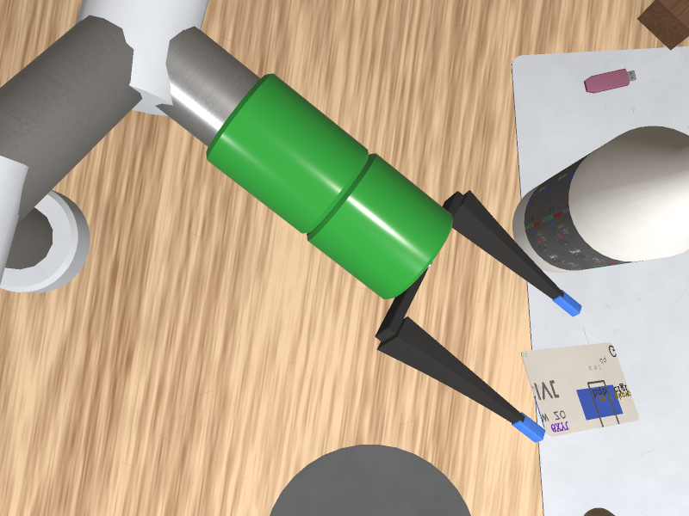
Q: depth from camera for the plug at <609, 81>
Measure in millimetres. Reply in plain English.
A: I'd say 596 millimeters.
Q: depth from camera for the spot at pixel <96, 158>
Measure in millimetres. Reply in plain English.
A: I'd say 600 millimeters.
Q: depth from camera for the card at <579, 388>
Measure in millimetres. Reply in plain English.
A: I'd say 458 millimeters.
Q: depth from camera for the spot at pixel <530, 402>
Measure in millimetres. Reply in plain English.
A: I'd say 586 millimeters.
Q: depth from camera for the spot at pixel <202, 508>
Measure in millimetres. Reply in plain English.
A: I'd say 581 millimeters.
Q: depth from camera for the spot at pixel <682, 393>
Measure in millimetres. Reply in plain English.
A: I'd say 584 millimeters.
